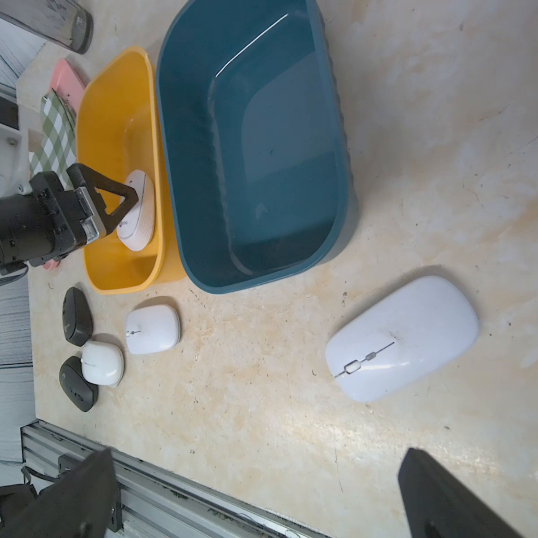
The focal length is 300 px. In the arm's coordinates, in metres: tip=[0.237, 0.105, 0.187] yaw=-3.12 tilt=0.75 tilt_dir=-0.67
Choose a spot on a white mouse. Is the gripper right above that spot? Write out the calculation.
White mouse: pixel (416, 329)
Going straight down, the gripper lands at: (385, 355)
Gap right in the picture ≈ 0.019 m
Gap up in the picture ≈ 0.020 m
Picture right, in the arm's axes = (cos(yaw), sin(yaw)) = (cos(-3.12), sin(-3.12)) = (-1.000, -0.022)
Picture up, in the arm's axes = (-sin(yaw), cos(yaw)) = (0.022, -1.000)
Move = gap right × picture right + gap up × picture up = 0.019 × (-1.000, -0.022) + 0.020 × (0.022, -1.000) = (-0.019, -0.020) m
Target = tip + move = (0.237, 0.105) + (-0.019, -0.020) = (0.218, 0.085) m
Distance to move = √((-0.019)² + (-0.020)²) = 0.028 m
Lined up (within 0.02 m)? 0.028 ≥ 0.02, so no
